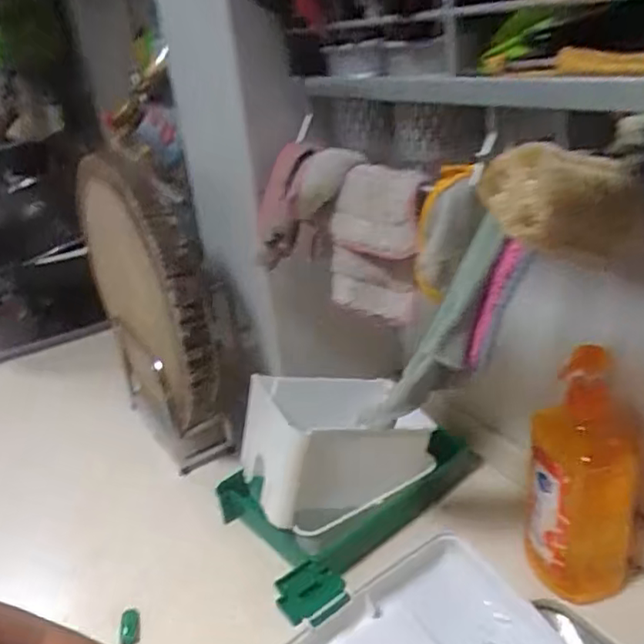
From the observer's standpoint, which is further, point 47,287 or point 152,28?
point 47,287

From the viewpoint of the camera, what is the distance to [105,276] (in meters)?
0.902

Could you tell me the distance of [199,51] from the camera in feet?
2.378

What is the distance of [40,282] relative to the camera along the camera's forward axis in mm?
1224

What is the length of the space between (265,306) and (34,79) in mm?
1282

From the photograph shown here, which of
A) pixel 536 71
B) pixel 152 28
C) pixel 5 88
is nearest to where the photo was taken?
pixel 536 71

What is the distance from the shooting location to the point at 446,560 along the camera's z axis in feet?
1.921

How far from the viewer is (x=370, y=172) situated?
548 mm

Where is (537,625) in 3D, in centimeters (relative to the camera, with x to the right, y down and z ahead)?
(19.4, 27.3, 54.6)

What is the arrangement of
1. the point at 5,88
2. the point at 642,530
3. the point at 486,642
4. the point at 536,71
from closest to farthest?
1. the point at 536,71
2. the point at 486,642
3. the point at 642,530
4. the point at 5,88

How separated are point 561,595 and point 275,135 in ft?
1.914

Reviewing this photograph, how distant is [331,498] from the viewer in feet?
2.162

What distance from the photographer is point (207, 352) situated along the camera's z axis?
2.204ft

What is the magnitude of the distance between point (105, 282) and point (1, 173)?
5.511 ft

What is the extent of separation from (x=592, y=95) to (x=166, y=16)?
58.8 centimetres

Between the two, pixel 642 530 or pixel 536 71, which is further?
pixel 642 530

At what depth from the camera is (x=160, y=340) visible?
2.436 feet

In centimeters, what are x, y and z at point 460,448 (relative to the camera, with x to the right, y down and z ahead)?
(17.2, 15.7, 75.2)

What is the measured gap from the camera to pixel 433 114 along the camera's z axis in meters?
0.503

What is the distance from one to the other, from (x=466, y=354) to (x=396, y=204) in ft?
0.464

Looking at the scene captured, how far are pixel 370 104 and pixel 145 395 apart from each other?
1.880ft

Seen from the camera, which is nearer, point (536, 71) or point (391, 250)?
point (536, 71)

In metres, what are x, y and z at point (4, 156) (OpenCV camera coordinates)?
(-1.185, -0.616, 2.260)
